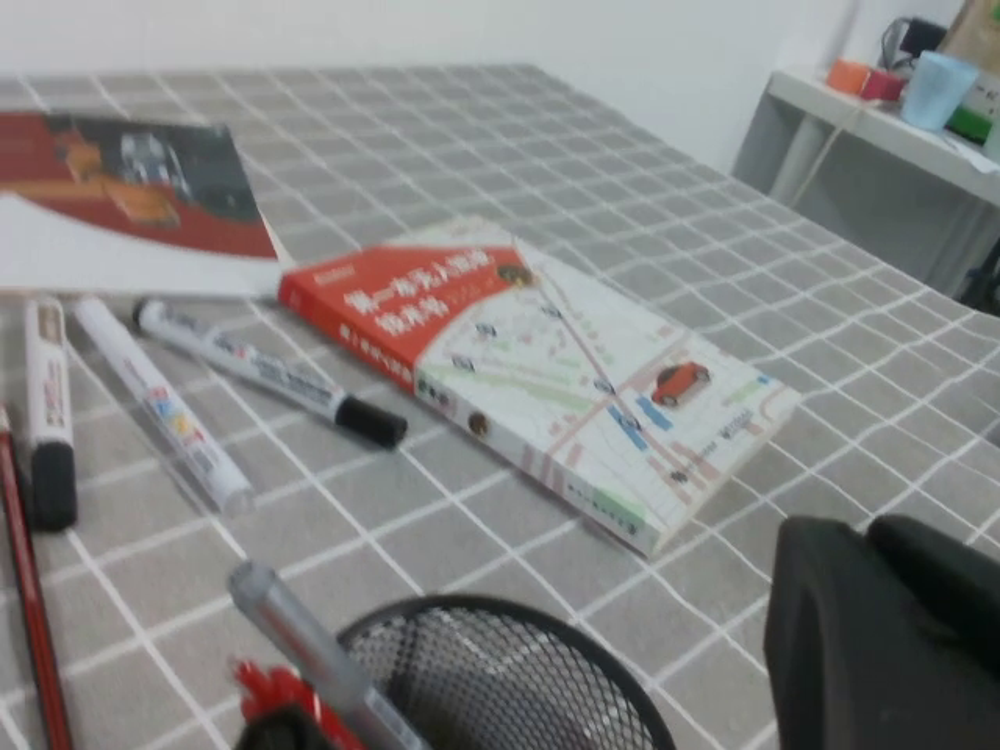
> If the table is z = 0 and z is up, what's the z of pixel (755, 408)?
~0.6 inches
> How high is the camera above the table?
~10.9 inches
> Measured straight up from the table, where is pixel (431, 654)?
~1.0 inches
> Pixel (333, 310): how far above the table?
~0.6 inches
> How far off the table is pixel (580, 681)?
~1.0 inches
